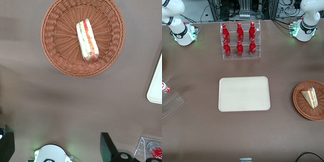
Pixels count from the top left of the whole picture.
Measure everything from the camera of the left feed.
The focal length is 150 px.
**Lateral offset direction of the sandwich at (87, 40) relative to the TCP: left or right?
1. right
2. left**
1. right

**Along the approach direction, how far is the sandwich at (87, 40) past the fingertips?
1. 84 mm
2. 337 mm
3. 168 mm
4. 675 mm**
2. 337 mm

